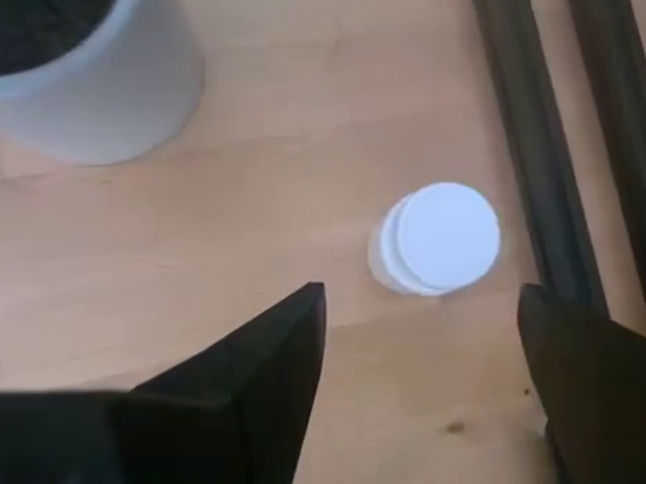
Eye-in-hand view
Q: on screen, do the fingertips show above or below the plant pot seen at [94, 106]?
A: below
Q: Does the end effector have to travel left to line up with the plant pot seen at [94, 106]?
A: yes
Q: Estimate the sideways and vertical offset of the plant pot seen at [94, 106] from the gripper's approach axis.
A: left 10.8 centimeters and up 4.5 centimeters
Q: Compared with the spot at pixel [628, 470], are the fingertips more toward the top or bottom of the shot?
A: top
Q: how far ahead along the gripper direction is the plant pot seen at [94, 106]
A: 6.5 centimeters
